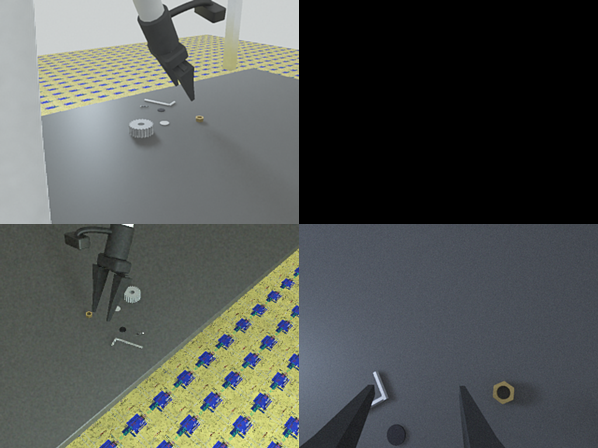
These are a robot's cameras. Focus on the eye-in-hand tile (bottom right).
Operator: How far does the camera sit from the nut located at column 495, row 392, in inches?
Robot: Looks like 8.0 inches.
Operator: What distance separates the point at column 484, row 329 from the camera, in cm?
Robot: 22.6 centimetres or so.
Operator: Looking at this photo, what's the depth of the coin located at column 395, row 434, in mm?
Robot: Depth: 224 millimetres.
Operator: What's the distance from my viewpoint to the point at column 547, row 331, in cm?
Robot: Looks like 21.2 centimetres.
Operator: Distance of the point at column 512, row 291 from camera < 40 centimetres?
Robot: Yes.
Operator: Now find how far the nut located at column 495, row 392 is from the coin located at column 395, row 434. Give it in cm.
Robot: I'd say 9.9 centimetres.
